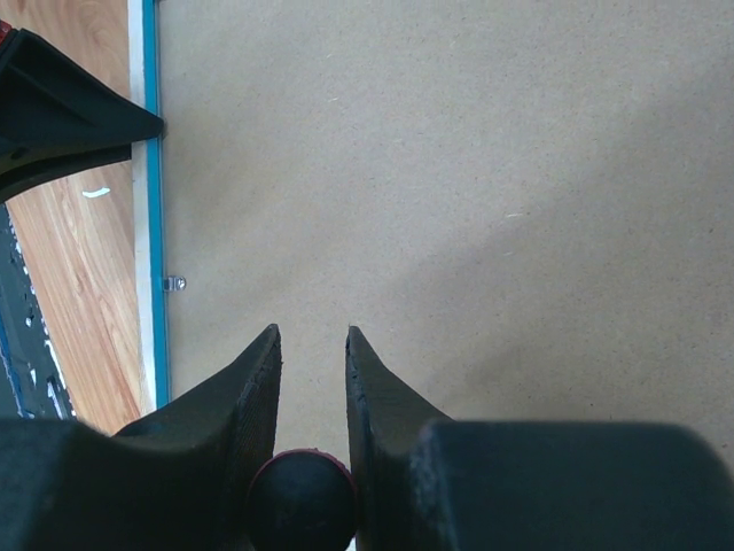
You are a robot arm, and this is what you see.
What's the range from the camera to the point at x=254, y=245 in millimeters? Return JSON.
Answer: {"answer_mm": 253}
Which one's further back, the point at x=258, y=145 or the point at x=75, y=265? Return JSON.
Answer: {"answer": "point at x=75, y=265"}
How far away does the point at x=162, y=269 sit from the point where this was shot in millimeters? Return JSON.
Answer: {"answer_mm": 288}
